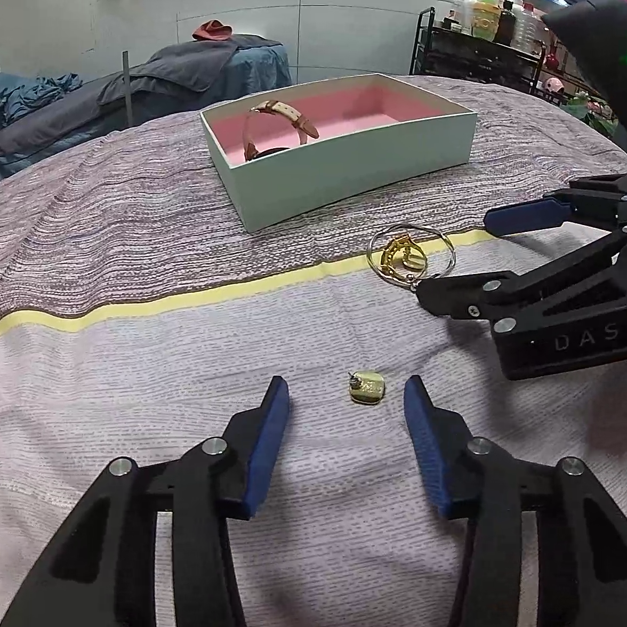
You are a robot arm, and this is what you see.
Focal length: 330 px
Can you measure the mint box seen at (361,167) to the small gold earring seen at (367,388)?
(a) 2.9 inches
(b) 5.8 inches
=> b
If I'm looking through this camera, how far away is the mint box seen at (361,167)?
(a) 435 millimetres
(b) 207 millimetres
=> b
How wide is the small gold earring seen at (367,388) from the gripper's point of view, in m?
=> 0.015 metres
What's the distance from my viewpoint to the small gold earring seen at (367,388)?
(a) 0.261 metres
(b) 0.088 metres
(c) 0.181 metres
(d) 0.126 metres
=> d
